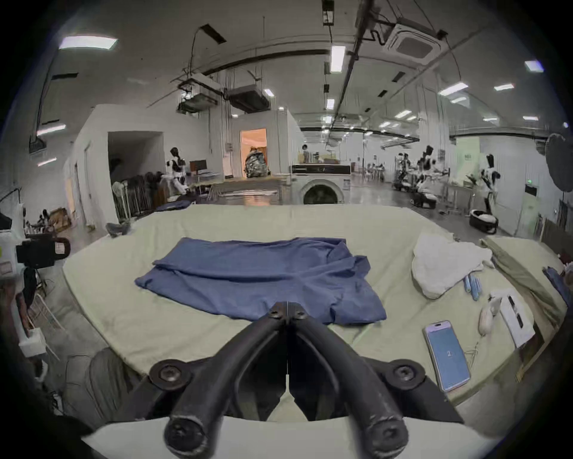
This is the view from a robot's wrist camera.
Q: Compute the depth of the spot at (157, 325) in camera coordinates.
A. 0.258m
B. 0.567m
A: A.
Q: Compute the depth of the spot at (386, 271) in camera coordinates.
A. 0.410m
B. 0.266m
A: A.
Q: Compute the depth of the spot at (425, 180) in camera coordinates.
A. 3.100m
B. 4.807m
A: A.
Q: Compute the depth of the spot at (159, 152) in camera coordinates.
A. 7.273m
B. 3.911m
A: B.
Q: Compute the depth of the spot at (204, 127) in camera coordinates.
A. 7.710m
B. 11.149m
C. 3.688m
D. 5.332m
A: D.
